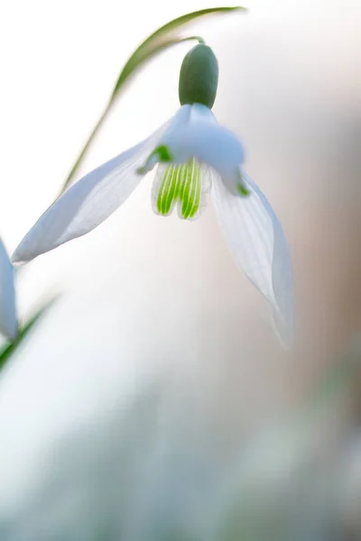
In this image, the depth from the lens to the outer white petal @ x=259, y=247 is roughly four inches.
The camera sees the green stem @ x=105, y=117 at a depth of four inches.
